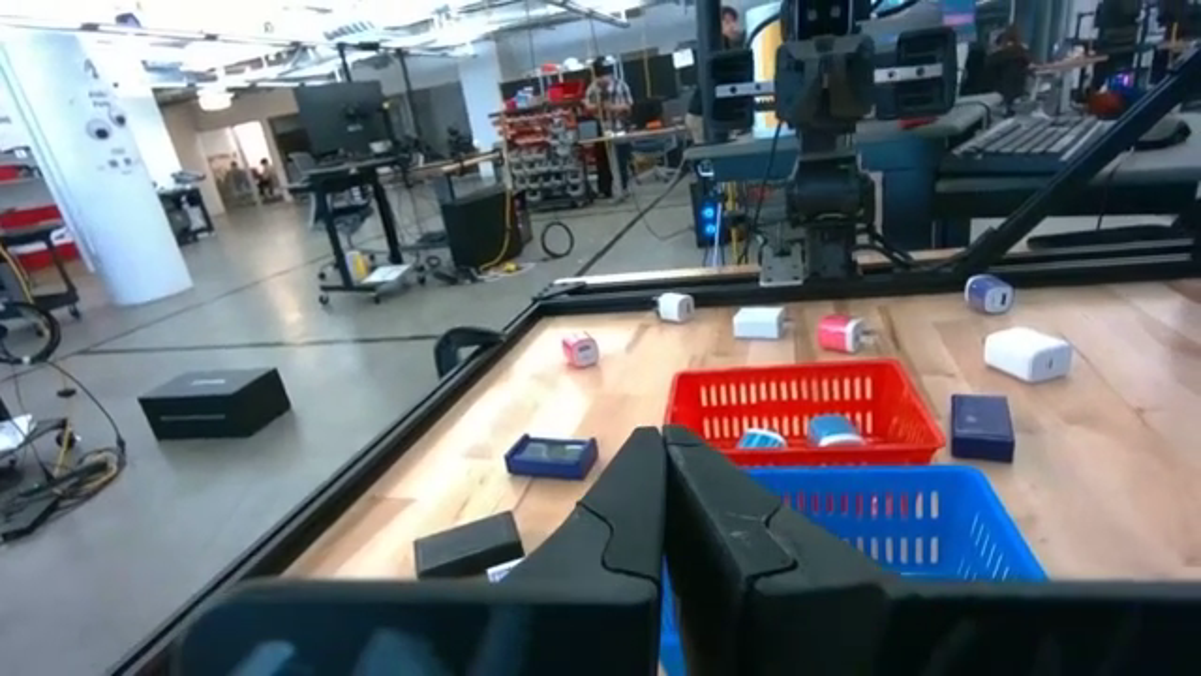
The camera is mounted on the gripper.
How far away from the viewer does the monitor at column 344, row 119 sit in metres? The camera is 3.580 m from the monitor at column 344, row 119.
Not the length, the width: how wide is the monitor at column 344, row 119 in metres? My estimate is 0.488 m.
Which sits in front relative to the camera, the red basket at column 727, row 400 or the small white block at column 757, row 320? The red basket, it seems.
